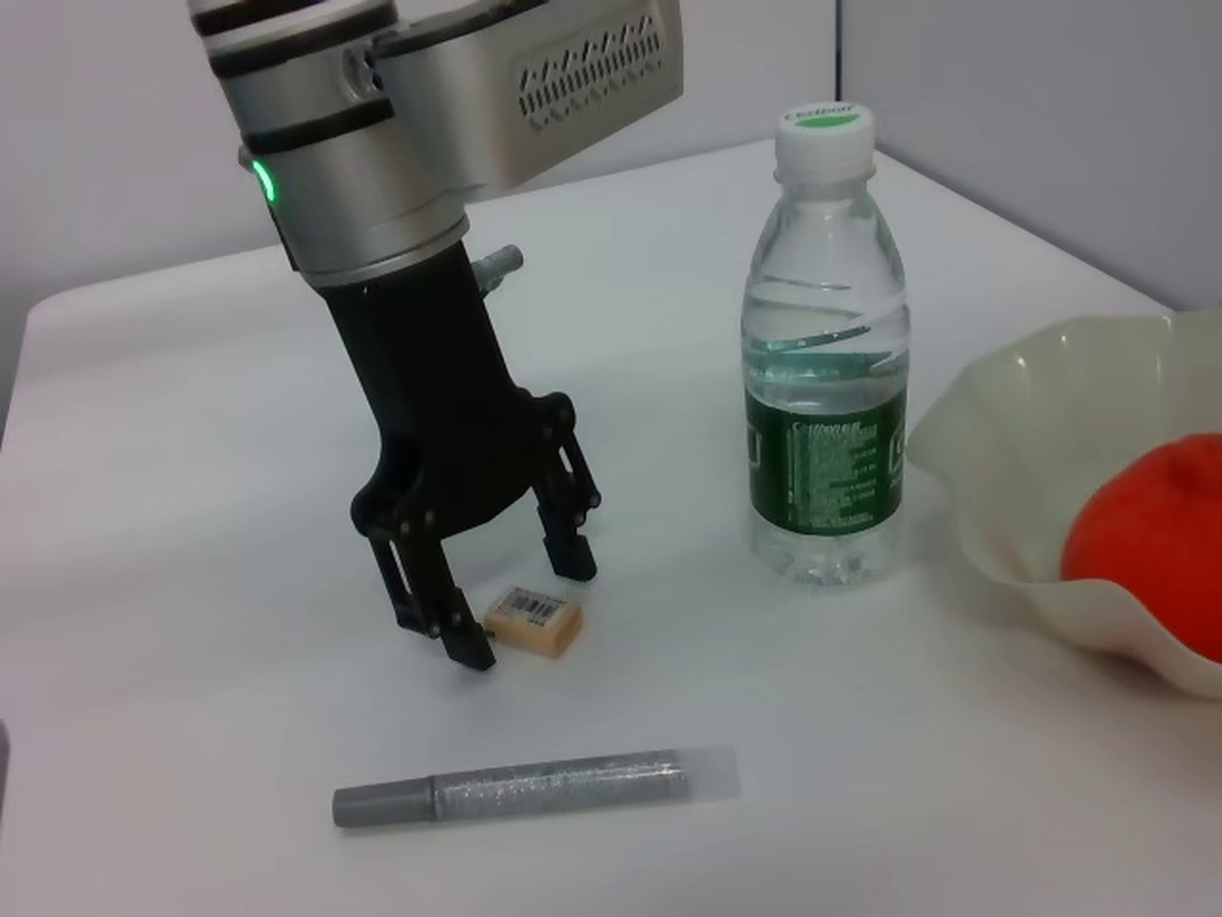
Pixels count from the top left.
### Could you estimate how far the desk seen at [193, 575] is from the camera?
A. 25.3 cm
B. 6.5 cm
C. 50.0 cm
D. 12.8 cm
C

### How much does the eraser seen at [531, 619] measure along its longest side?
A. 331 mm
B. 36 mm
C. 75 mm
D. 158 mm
B

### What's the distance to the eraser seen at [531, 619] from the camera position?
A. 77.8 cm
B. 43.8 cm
B

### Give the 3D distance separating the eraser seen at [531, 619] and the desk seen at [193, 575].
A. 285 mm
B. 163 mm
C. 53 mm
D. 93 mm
B

